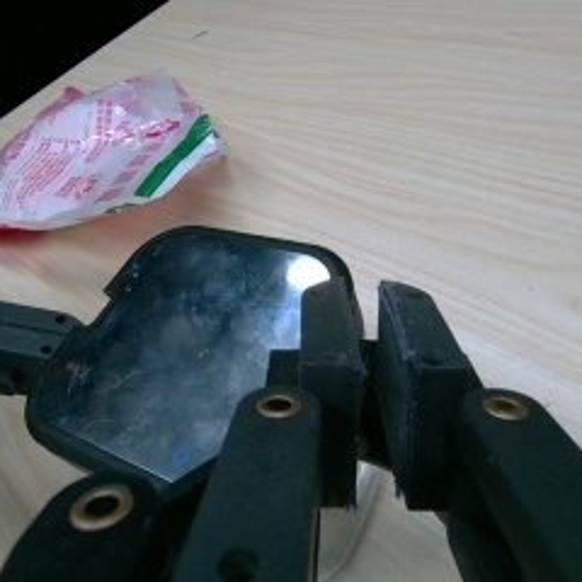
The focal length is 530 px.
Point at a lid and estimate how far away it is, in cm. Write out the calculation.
Location: (190, 345)
Endpoints: (83, 464), (270, 238)
Apparent size = √((270 − 83)² + (464 − 238)²) = 293 px
Actual size ≈ 6.7 cm
Distance from the camera = focal length × actual size / apparent size = 530 × 6.7 / 293 = 12.1 cm
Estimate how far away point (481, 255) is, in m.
0.235
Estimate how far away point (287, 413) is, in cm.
6.8
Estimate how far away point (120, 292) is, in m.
0.133
